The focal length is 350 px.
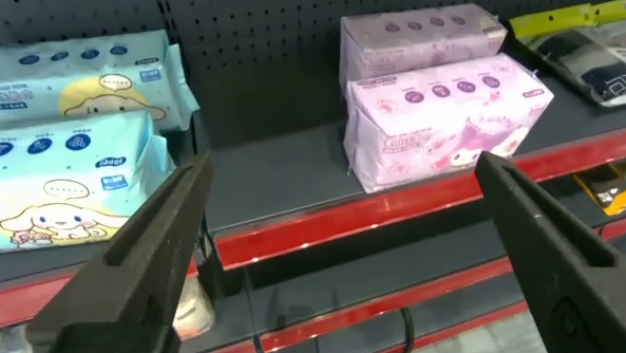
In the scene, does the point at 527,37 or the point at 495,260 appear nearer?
the point at 527,37

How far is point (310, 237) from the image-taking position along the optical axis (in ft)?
1.311

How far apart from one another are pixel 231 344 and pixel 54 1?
24.38 inches

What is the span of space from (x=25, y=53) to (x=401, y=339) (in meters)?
1.074

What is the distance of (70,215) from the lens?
31.0cm

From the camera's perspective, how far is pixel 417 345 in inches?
41.77

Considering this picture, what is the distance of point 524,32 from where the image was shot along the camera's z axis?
22.74 inches

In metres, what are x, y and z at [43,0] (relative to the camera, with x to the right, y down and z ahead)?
(-0.325, -0.212, 0.425)

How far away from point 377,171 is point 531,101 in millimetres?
182

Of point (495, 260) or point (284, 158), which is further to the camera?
point (495, 260)

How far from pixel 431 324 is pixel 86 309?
45.73 inches

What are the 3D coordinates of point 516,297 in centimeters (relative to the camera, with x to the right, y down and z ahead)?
(66.2, 39.3, 111.3)

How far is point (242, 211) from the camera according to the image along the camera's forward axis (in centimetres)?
38.9

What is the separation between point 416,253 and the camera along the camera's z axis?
0.811 metres

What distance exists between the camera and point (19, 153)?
1.002ft

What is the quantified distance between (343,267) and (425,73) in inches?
20.30

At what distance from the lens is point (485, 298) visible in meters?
1.116

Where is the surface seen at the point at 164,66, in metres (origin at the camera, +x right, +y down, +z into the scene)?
(-0.171, -0.127, 0.401)

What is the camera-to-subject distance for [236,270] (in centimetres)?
76.7

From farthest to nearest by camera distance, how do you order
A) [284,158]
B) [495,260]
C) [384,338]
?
1. [384,338]
2. [495,260]
3. [284,158]

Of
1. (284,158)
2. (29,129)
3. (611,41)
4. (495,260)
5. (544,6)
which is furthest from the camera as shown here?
(495,260)

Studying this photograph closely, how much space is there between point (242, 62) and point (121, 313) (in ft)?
1.755

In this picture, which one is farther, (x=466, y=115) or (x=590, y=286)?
(x=466, y=115)
